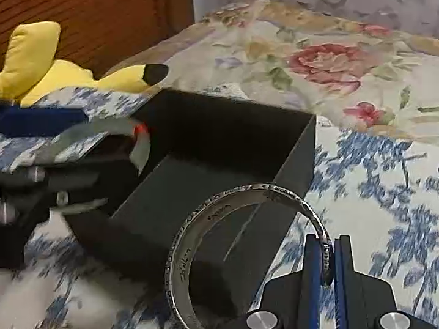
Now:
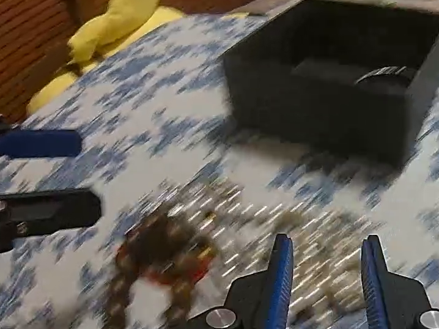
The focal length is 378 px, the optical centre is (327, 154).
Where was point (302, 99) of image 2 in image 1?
[126, 249]
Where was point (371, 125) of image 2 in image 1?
[196, 284]
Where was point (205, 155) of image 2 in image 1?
[55, 287]
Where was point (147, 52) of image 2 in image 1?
hidden
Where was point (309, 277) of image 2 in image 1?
out of view
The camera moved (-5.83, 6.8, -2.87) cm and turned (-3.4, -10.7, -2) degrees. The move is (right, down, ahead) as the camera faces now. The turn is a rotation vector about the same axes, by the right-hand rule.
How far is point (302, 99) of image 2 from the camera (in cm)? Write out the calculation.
Match in image 1: (126, 249)
Lens distortion: too large to triangulate
Depth ≈ 22.2 cm
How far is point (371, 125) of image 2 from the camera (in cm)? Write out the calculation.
Match in image 1: (196, 284)
Lens distortion: too large to triangulate
Depth ≈ 21.1 cm
